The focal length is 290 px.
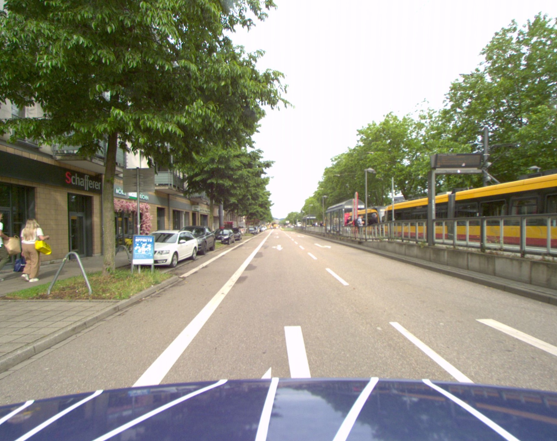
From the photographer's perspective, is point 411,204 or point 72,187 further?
point 411,204

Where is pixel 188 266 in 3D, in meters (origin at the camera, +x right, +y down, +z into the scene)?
(-4.03, 2.08, 12.99)

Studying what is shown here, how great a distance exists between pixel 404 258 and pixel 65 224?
46.9 ft

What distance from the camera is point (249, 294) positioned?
748 centimetres

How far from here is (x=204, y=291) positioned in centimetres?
788

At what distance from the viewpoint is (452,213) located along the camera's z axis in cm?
1896

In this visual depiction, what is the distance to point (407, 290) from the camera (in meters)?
7.23

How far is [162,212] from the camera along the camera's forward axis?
78.0ft

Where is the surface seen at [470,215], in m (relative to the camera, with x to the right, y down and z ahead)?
(13.15, -0.33, 20.34)

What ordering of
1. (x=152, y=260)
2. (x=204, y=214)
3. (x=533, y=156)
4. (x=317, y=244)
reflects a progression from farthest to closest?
(x=204, y=214) → (x=533, y=156) → (x=317, y=244) → (x=152, y=260)

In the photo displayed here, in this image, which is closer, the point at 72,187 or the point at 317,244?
the point at 72,187

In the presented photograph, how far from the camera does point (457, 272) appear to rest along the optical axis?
856 centimetres

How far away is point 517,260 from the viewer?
22.1 feet

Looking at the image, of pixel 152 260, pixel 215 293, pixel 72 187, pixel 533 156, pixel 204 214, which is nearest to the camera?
pixel 215 293

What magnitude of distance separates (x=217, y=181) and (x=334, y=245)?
387 inches

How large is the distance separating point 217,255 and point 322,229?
20140 mm

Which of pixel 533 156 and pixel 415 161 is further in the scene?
pixel 415 161

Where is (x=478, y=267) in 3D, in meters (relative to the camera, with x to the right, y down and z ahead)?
(5.23, 1.23, 7.70)

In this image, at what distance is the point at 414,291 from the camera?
278 inches

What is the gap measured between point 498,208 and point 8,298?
75.4ft

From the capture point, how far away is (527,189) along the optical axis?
1326 cm

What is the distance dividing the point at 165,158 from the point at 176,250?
435cm

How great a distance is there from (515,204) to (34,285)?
1903 cm
